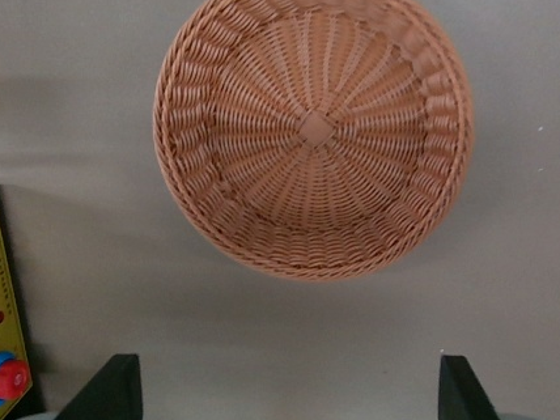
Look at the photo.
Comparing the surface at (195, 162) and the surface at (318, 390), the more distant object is the surface at (318, 390).
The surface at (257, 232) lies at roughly 20.9 inches from the camera.
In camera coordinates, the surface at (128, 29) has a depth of 20.0 inches.
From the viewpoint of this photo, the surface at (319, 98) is 19.4 inches away.
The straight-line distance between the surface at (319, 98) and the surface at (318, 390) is 13.9 inches.
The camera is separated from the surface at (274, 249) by 20.5 inches.
